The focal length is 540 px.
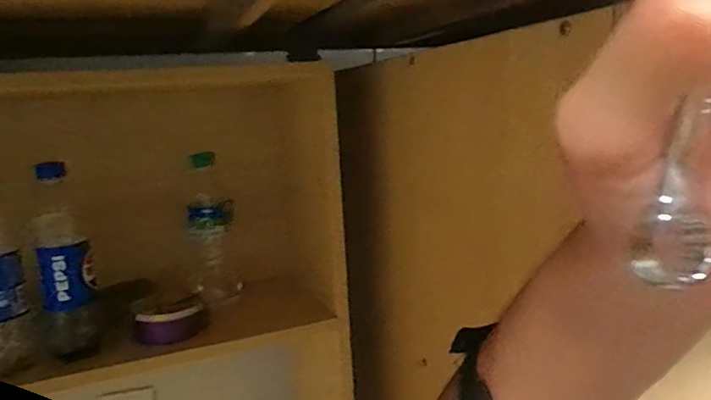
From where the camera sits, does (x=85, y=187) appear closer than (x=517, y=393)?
No

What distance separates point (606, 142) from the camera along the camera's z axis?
0.122m

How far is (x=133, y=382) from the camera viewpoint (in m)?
0.949

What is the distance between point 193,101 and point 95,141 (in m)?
0.155

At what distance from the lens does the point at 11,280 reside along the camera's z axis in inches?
23.51

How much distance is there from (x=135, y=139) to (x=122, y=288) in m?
0.227

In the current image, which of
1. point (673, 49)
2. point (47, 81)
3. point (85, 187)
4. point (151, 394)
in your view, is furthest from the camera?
point (151, 394)

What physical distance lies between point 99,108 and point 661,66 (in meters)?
0.821

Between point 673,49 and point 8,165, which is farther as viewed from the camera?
point 8,165

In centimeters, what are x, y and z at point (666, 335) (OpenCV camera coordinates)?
(10.3, 4.5, 17.9)

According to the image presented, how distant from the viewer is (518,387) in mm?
244

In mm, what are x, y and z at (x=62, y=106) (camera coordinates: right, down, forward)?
(-407, -130, 752)

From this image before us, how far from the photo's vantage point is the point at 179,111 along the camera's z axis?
33.42 inches

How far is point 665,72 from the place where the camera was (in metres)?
0.106

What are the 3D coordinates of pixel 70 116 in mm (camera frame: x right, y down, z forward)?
(-405, -118, 770)

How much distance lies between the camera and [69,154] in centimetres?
79.7

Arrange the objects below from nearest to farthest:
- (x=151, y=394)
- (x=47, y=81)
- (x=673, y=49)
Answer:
(x=673, y=49) < (x=47, y=81) < (x=151, y=394)

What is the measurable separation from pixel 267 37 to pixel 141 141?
0.253 m

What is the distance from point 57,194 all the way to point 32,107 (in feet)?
0.457

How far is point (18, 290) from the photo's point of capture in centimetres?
59.9

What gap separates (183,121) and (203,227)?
0.634 feet

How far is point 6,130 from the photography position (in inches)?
28.67

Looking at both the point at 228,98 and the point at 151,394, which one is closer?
the point at 228,98
